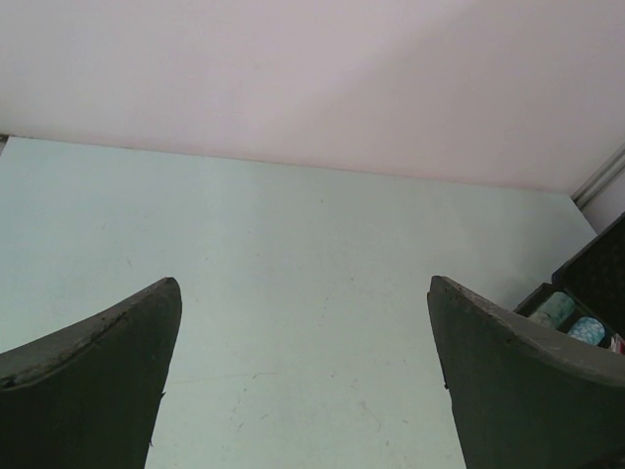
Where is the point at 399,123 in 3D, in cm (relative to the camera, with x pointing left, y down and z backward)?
(-15.1, -19.3, -74.2)

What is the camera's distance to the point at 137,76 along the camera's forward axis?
0.614 metres

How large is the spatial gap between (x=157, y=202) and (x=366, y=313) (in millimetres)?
354

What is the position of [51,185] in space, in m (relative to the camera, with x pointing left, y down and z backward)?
(0.382, -0.071, -0.614)

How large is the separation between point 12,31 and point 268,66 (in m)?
0.336

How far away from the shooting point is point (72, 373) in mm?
80

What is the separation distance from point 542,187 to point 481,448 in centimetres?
95.6

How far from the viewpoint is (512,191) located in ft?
2.958

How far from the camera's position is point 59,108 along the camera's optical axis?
633mm

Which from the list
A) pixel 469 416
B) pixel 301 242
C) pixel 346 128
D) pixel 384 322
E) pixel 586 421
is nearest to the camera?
pixel 586 421

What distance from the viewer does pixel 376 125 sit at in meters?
0.738

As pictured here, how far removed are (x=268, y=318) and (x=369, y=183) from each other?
0.350 meters

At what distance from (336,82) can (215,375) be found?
46.1cm

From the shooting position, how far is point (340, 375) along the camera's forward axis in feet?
1.777

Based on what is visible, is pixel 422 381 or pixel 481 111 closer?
pixel 422 381

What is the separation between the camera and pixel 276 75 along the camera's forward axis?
642mm

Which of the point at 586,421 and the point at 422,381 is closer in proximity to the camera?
the point at 586,421

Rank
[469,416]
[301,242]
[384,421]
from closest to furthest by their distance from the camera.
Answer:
[469,416] < [384,421] < [301,242]

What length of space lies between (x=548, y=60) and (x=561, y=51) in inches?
0.84

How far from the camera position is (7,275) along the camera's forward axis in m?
0.514

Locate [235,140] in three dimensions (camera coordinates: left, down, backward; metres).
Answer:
(0.131, -0.160, -0.721)

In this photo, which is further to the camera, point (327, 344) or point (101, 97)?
point (101, 97)

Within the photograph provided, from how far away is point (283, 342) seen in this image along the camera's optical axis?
0.550 metres
